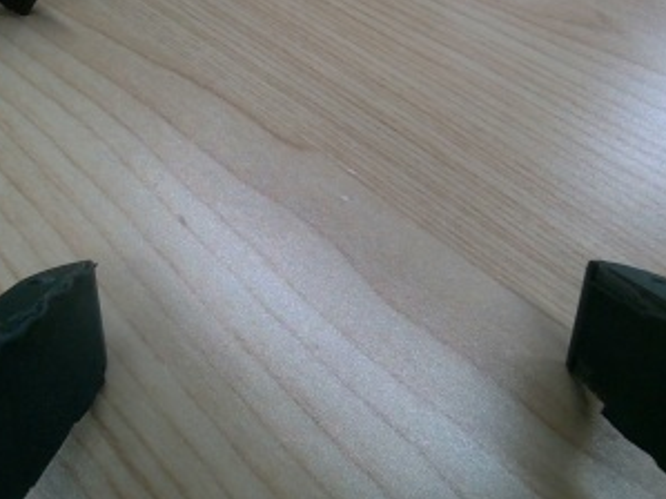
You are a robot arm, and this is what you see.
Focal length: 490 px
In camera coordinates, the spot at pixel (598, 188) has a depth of 5in.
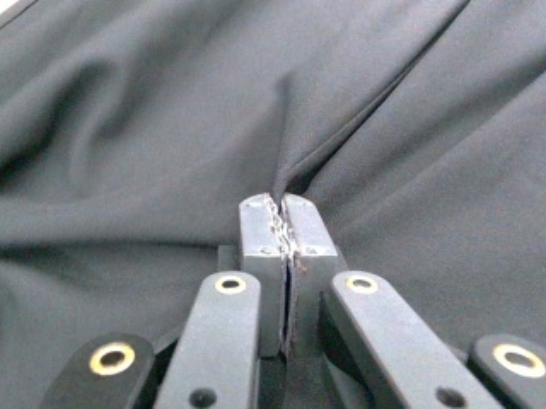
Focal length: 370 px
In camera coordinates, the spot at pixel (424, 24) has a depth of 7in.
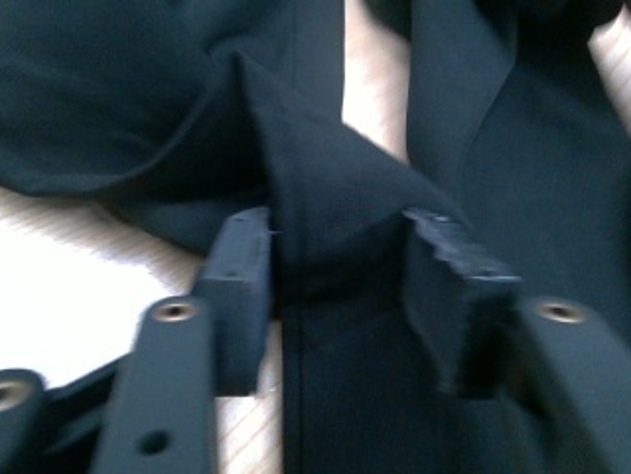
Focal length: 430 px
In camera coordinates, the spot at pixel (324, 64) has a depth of 7in.
